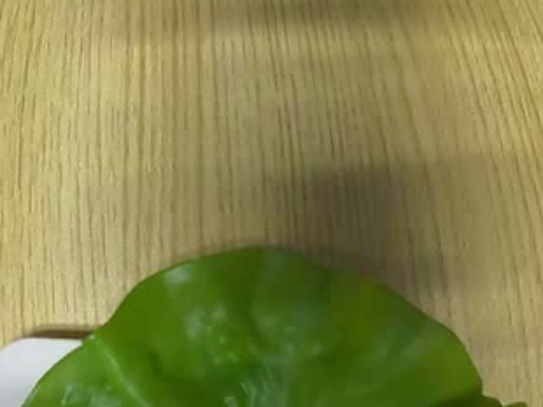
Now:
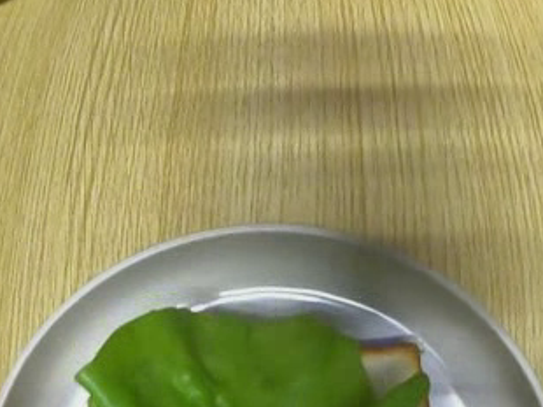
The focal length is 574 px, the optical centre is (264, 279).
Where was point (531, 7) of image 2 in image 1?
out of view
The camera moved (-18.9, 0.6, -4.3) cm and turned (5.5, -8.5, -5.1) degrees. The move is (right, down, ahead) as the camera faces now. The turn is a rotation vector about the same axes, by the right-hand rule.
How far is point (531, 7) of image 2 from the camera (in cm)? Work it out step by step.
In image 1: out of view, so can't triangulate
Depth by eye ≈ 25.3 cm
